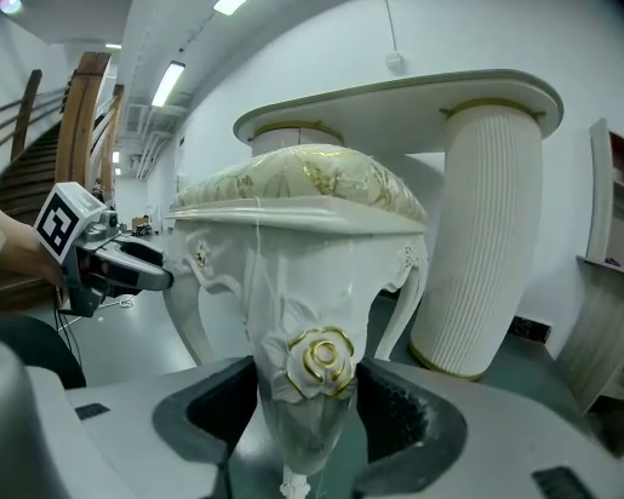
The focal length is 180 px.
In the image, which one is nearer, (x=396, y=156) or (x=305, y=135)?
(x=305, y=135)

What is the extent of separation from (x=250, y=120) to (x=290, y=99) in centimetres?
17.3

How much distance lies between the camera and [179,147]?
2821mm

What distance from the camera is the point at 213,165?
1.98m

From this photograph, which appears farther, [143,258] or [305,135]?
[305,135]

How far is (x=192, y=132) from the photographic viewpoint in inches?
94.78

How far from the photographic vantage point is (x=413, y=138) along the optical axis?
2.053 feet

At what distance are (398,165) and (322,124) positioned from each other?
0.47m

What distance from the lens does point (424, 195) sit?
31.83 inches

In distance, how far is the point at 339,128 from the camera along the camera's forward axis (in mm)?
648

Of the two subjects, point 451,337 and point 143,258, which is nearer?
point 143,258

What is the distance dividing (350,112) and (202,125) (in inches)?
105.52

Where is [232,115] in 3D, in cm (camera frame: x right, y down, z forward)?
(-84.8, -145.4, 166.5)

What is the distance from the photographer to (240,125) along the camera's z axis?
617 mm

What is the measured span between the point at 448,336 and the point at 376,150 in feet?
2.75

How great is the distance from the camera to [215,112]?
1.91 metres

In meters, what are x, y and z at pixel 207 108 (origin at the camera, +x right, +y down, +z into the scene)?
(-1.429, -1.993, 2.030)

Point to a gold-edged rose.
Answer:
[321,363]
